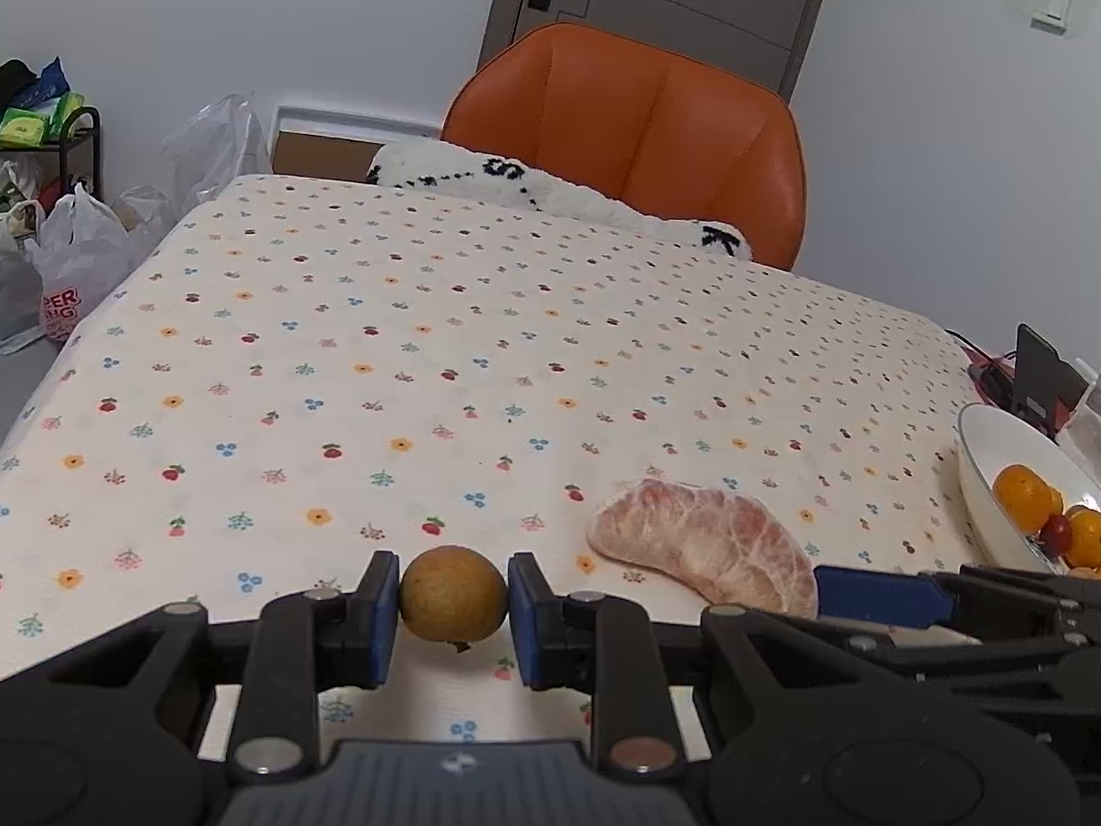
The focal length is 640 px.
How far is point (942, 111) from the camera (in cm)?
95.4
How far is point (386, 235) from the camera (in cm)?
38.8
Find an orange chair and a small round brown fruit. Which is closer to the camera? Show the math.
Orange chair: at (636, 135), depth ≈ 77.7 cm
Small round brown fruit: at (453, 595), depth ≈ 14.2 cm
Depths: 14.2 < 77.7
Closer: small round brown fruit
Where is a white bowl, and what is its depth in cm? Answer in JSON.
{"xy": [990, 510], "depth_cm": 23.2}
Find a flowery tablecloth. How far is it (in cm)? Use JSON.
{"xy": [430, 376], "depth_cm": 27.6}
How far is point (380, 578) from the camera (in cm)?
13.4
